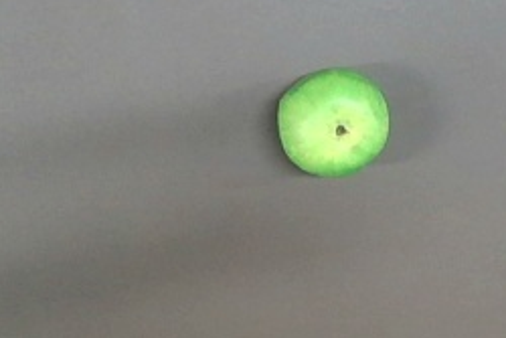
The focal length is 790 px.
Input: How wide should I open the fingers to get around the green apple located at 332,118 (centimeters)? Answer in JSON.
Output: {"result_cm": 7.5}
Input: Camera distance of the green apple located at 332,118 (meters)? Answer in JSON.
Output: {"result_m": 0.529}
